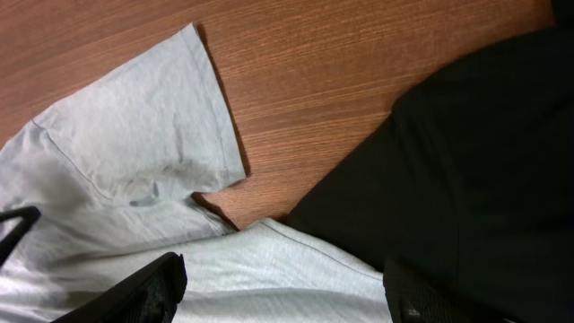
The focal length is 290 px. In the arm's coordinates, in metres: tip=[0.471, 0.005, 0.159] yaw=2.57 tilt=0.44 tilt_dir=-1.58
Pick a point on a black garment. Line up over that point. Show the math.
Black garment: at (485, 153)
Spot straight below the gripper: (331, 189)
Offset right in the image ≈ 0.117 m
Offset up in the image ≈ 0.034 m
Image right, in the arm's axes = (cos(yaw), sin(yaw)) = (cos(2.57), sin(2.57)) = (-0.841, 0.541)
Image up, in the arm's axes = (-sin(yaw), cos(yaw)) = (-0.541, -0.841)
Move = offset right × image right + offset up × image up = 0.117 × (-0.841, 0.541) + 0.034 × (-0.541, -0.841) = (-0.117, 0.035) m
Goal = tip + move = (0.471, 0.005) + (-0.117, 0.035) = (0.354, 0.040) m
Distance to move = √((-0.117)² + 0.035²) = 0.122 m
Lined up before the move (within 0.02 m)? 0.122 ≥ 0.02, so no
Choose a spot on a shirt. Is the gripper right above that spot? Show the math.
Shirt: at (134, 153)
Spot straight below the gripper: (331, 189)
Offset right in the image ≈ -0.210 m
Offset up in the image ≈ 0.028 m
Image right, in the arm's axes = (cos(yaw), sin(yaw)) = (cos(2.57), sin(2.57)) = (-0.841, 0.541)
Image up, in the arm's axes = (-sin(yaw), cos(yaw)) = (-0.541, -0.841)
Move = offset right × image right + offset up × image up = -0.210 × (-0.841, 0.541) + 0.028 × (-0.541, -0.841) = (0.161, -0.137) m
Goal = tip + move = (0.471, 0.005) + (0.161, -0.137) = (0.632, -0.132) m
Distance to move = √(0.161² + (-0.137)²) = 0.211 m
Lined up (within 0.02 m)? 0.211 ≥ 0.02, so no
